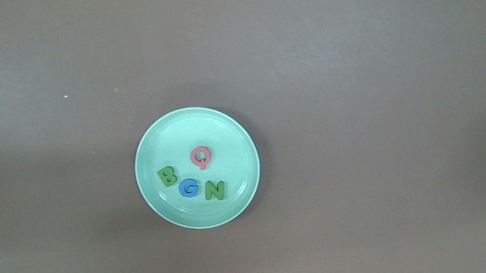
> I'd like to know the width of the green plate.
7.7 inches
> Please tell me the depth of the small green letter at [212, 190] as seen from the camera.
23.5 inches
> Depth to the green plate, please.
23.0 inches
